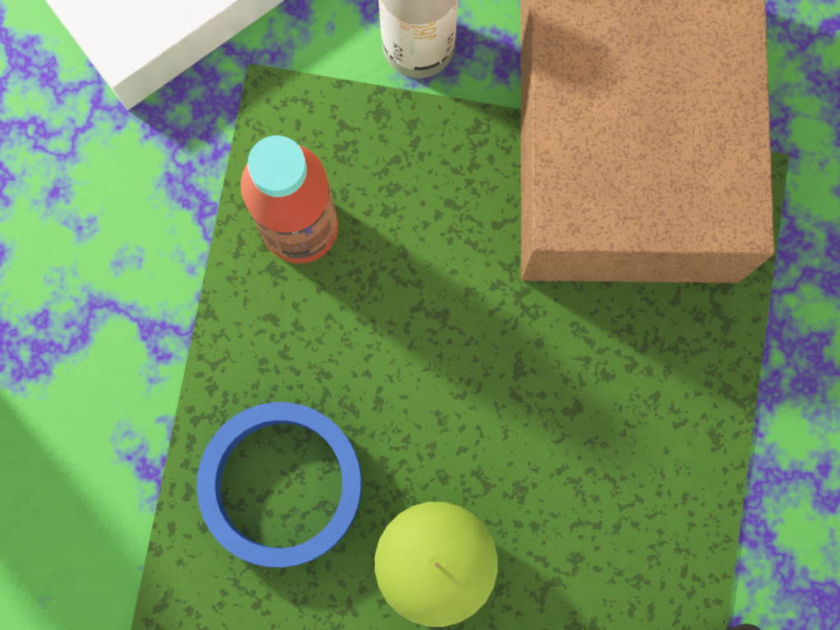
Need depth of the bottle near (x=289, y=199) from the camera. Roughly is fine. 71 cm
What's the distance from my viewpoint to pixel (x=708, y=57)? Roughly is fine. 76 cm
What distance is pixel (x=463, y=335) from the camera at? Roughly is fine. 82 cm
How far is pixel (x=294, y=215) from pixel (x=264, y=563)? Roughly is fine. 21 cm
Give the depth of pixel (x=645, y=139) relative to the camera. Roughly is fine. 76 cm
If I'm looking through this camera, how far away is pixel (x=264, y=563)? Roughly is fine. 78 cm
